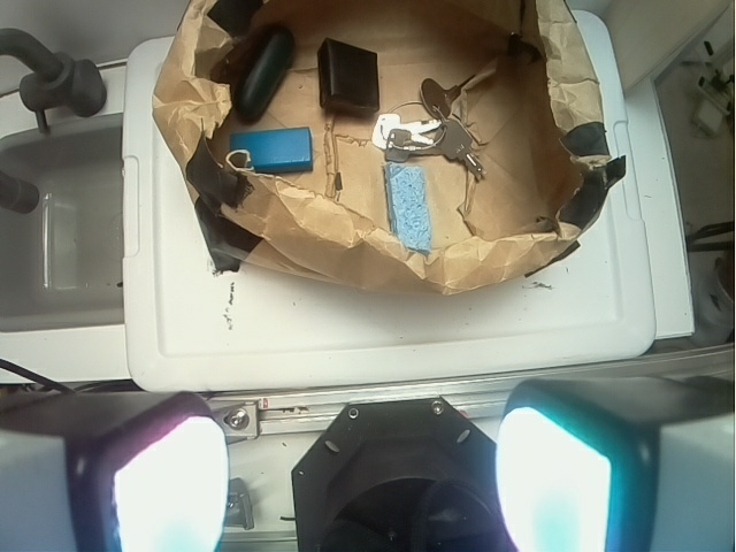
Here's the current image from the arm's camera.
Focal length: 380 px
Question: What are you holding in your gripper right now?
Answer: Nothing

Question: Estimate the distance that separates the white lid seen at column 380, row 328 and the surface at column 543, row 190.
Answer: 6.5 in

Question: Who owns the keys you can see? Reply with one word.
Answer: Unknown

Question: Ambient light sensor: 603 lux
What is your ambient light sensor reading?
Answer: 603 lux

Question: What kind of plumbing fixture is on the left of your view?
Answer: A sink with a dark faucet

